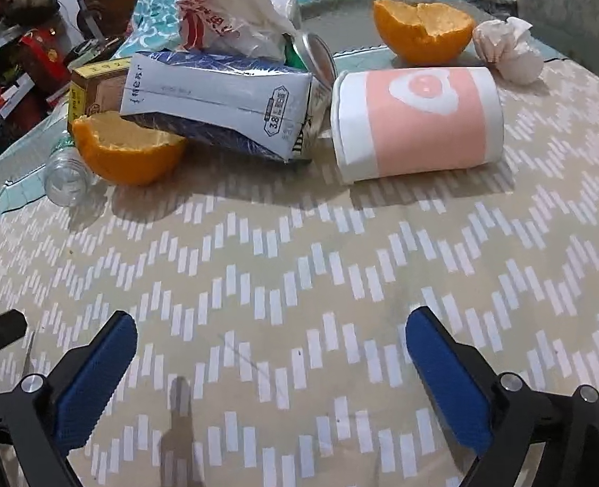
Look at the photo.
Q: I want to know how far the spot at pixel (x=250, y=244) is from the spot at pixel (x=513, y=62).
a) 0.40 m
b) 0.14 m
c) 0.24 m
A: c)
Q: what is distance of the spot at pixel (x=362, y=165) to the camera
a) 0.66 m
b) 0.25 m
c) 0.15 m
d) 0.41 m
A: c)
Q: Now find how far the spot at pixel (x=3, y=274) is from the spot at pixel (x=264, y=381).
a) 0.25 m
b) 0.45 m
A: a)
